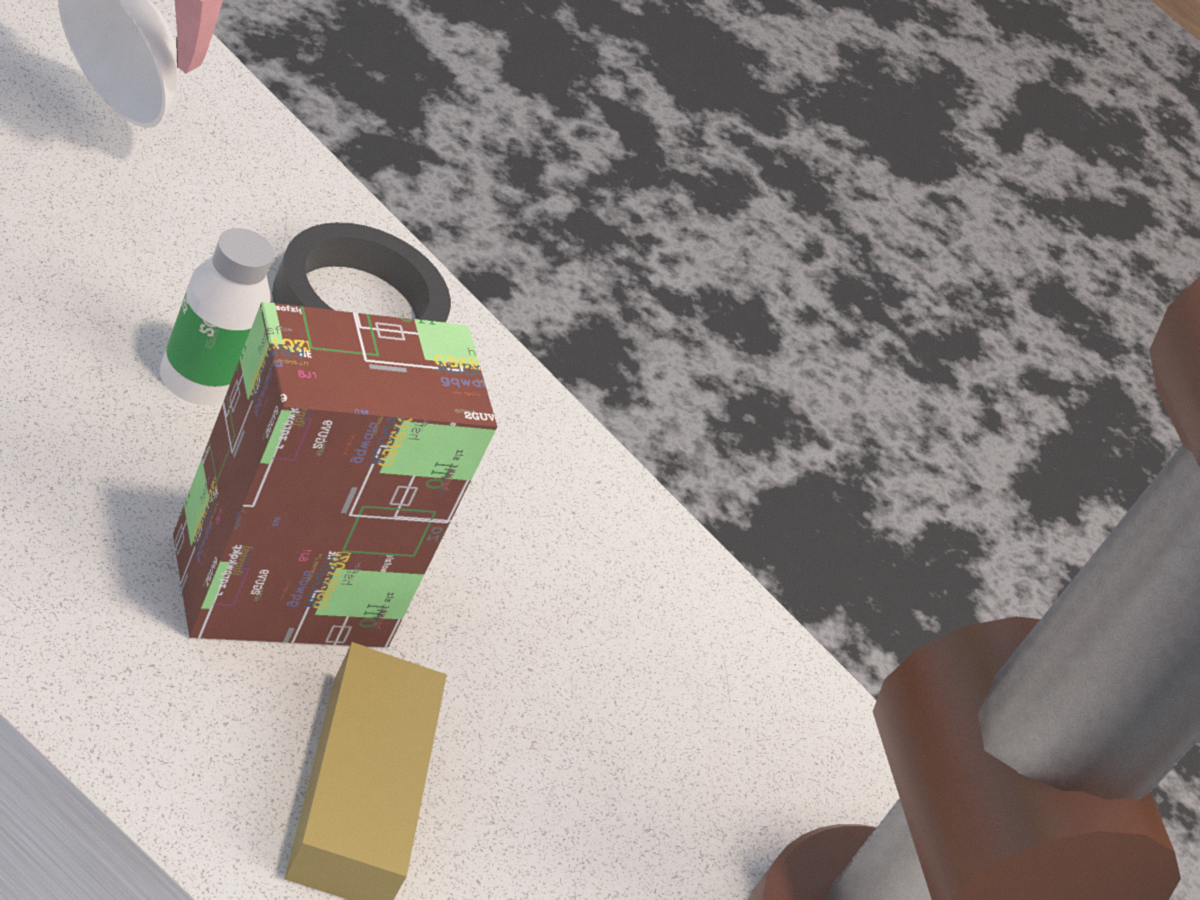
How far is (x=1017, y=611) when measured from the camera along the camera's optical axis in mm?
2567

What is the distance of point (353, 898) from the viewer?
3.544 feet

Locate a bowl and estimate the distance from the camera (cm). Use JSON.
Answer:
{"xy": [124, 55], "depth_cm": 139.2}

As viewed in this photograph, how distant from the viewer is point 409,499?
111.6 cm

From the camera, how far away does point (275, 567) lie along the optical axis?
1.129m

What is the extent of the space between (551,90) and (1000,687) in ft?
6.601

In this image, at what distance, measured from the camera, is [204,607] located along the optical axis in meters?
1.139

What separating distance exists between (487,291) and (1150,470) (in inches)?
34.04

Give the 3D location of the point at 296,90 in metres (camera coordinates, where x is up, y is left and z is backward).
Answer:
(0.424, 0.358, -2.736)

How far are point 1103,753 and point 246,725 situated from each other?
413 millimetres

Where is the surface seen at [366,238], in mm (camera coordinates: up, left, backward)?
(127, 140, -1388)

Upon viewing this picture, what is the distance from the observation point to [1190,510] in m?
0.919

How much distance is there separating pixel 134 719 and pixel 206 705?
3.8 centimetres

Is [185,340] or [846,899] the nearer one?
[846,899]

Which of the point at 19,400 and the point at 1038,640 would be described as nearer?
the point at 1038,640

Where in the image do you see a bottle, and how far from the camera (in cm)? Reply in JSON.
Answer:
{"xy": [217, 317], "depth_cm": 122.9}

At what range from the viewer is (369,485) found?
1.101 meters

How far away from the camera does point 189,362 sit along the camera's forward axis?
49.32 inches
